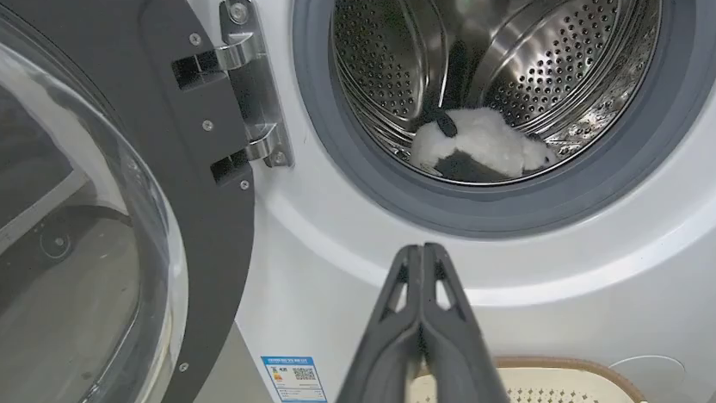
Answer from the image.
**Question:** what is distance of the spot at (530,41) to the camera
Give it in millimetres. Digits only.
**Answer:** 592

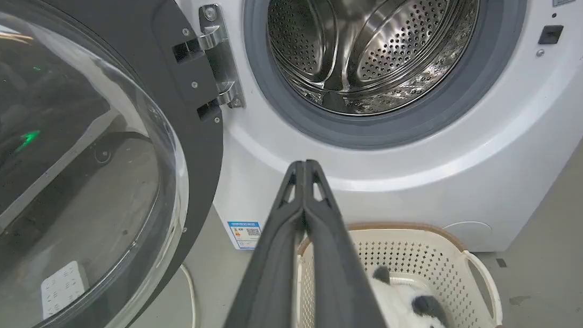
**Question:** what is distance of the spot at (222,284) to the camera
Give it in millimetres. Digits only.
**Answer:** 621

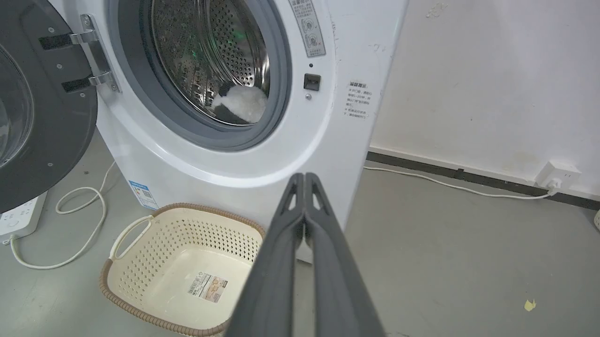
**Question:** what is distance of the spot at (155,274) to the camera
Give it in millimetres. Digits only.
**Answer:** 555

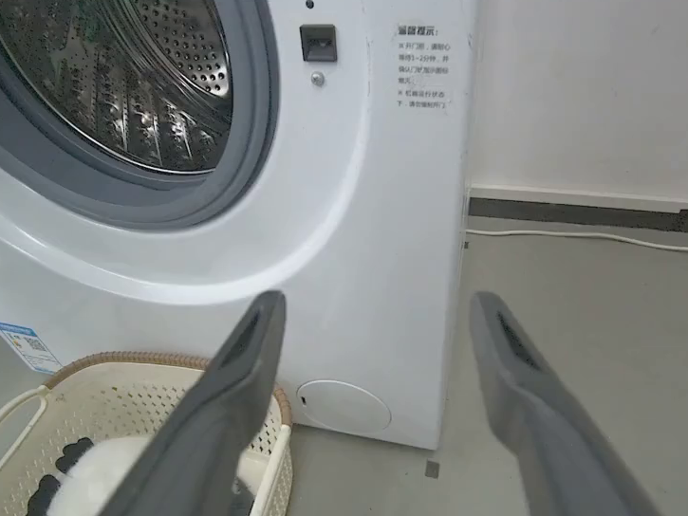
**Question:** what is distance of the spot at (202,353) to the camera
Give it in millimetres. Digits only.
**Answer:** 527

